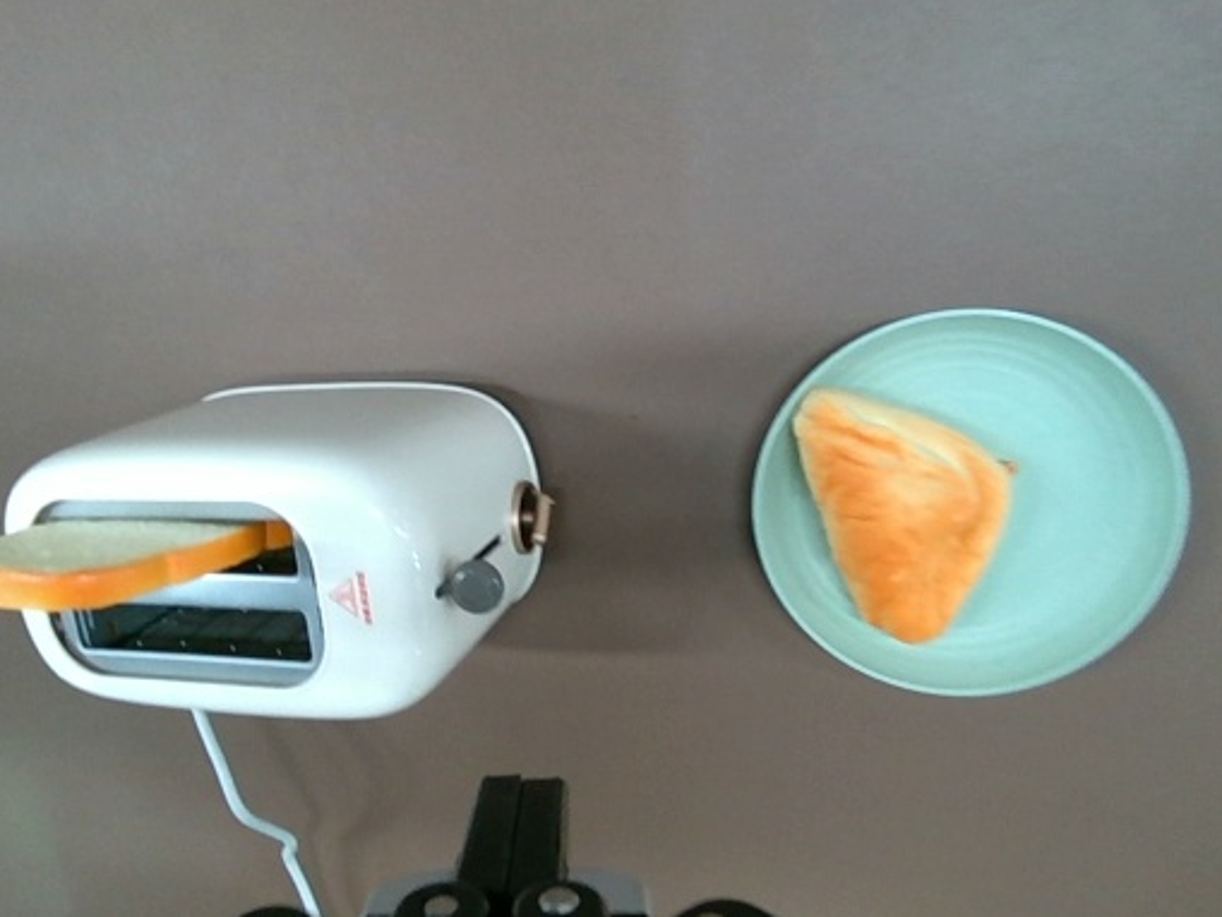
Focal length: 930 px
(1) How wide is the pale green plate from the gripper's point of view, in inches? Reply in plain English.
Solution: Around 8.0 inches, I'd say.
